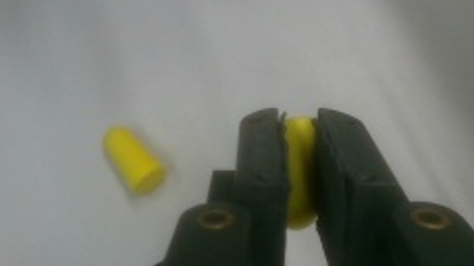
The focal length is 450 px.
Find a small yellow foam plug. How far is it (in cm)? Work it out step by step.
Location: (140, 167)
Edges: (119, 169), (144, 147)
Apparent span = √((144 − 119)² + (169 − 147)²) = 33 px
Real span ≈ 1.1 cm
Distance from the camera = focal length × real span ÷ apparent span = 450 × 1.1 ÷ 33 = 15.0 cm
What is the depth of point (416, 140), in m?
0.158
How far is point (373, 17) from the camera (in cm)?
18.0
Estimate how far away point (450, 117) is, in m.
0.161
